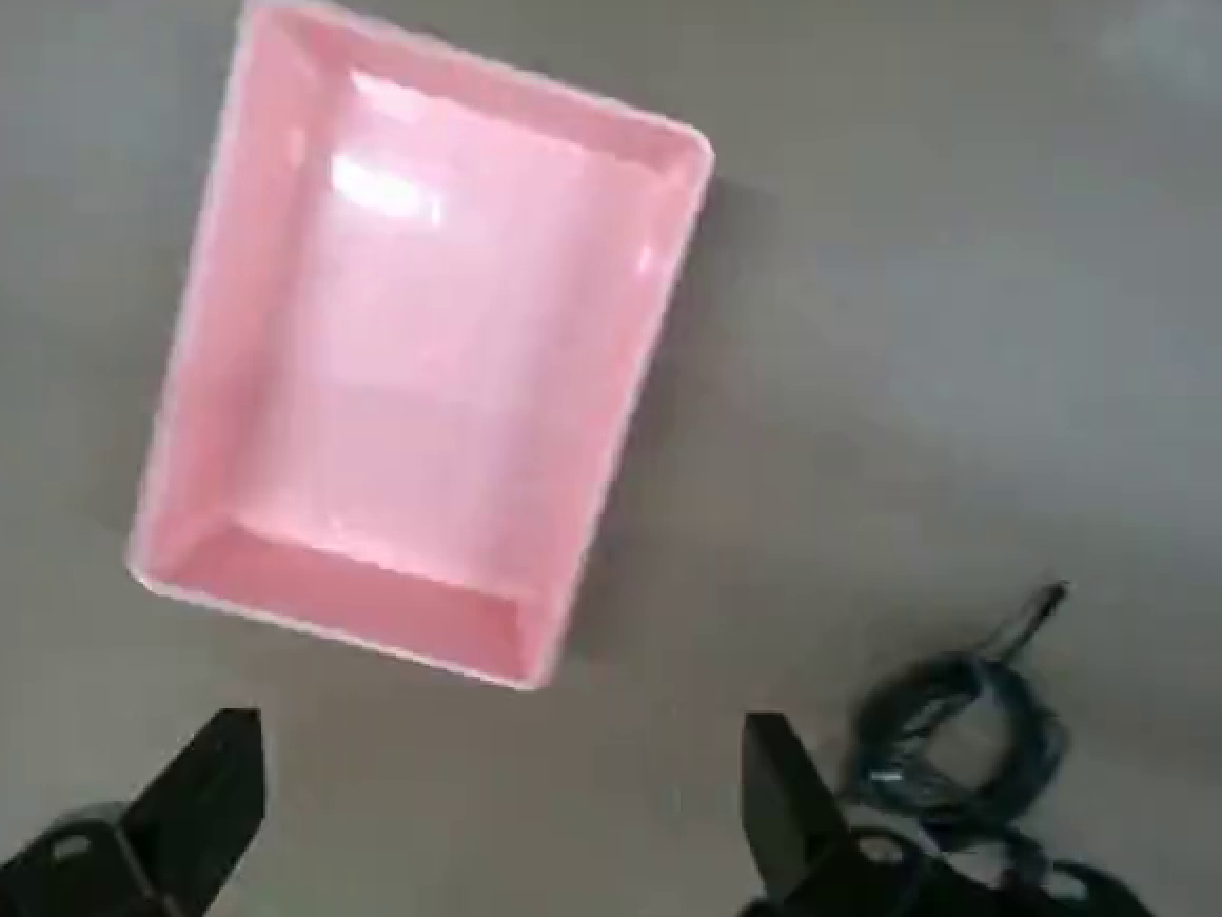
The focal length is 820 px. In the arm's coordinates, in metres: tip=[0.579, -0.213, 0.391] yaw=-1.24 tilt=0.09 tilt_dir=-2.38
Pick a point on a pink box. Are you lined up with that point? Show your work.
Pink box: pixel (359, 608)
Spot straight below the gripper: (525, 412)
Offset right in the image ≈ -0.102 m
Offset up in the image ≈ -0.109 m
Image right, in the arm's axes = (cos(yaw), sin(yaw)) = (cos(-1.24), sin(-1.24)) = (0.325, -0.946)
Image up, in the arm's axes = (-sin(yaw), cos(yaw)) = (0.946, 0.325)
Move = offset right × image right + offset up × image up = -0.102 × (0.325, -0.946) + (-0.109) × (0.946, 0.325) = (-0.136, 0.061) m
New position = tip + move = (0.579, -0.213) + (-0.136, 0.061) = (0.443, -0.152) m
Distance to move = √((-0.136)² + 0.061²) = 0.149 m
Lined up (within 0.02 m)? 0.149 ≥ 0.02, so no
